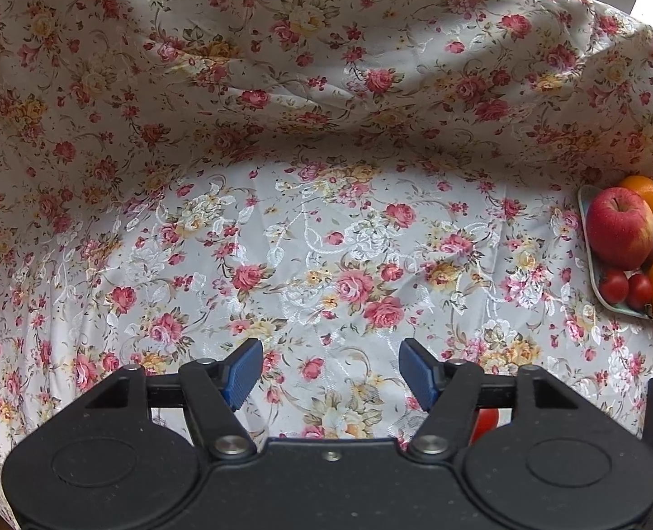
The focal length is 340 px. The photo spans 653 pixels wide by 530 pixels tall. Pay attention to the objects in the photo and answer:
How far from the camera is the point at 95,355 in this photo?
21.9cm

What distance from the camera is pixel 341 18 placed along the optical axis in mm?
226

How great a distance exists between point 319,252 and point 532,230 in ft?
0.64

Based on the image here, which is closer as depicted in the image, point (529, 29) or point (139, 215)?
point (529, 29)

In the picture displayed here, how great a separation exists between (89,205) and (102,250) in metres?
0.08

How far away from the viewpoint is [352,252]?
10.42 inches

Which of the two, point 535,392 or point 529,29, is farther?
point 529,29

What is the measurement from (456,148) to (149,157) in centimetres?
31.7

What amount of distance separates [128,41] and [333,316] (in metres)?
0.29

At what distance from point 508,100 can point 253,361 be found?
279mm

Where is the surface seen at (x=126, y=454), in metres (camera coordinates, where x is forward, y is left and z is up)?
(0.050, 0.040, -0.037)

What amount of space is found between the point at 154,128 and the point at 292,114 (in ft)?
0.49

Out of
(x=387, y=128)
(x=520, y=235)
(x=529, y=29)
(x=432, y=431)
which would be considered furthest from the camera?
(x=387, y=128)

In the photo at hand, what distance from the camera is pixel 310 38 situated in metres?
0.24

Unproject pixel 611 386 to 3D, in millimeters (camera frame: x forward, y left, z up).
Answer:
(203, -251, -108)

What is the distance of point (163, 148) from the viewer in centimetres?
31.1

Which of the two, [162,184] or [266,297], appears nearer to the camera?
[266,297]

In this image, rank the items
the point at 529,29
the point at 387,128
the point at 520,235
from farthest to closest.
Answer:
the point at 387,128 → the point at 520,235 → the point at 529,29

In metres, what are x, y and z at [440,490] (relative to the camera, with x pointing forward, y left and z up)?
(0.047, -0.020, -0.039)

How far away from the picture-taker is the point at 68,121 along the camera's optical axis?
24.7 cm

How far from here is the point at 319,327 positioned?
0.24m

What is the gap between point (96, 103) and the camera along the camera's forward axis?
9.81 inches

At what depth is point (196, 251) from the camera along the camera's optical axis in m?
0.27
